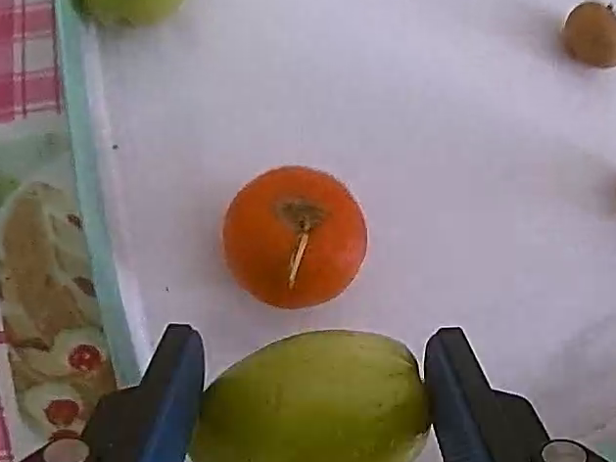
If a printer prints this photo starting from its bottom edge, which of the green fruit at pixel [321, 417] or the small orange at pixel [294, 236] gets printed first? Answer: the green fruit
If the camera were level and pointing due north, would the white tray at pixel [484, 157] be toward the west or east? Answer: east
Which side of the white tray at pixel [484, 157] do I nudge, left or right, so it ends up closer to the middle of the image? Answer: right
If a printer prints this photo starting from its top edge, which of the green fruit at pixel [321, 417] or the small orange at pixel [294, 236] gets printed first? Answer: the small orange
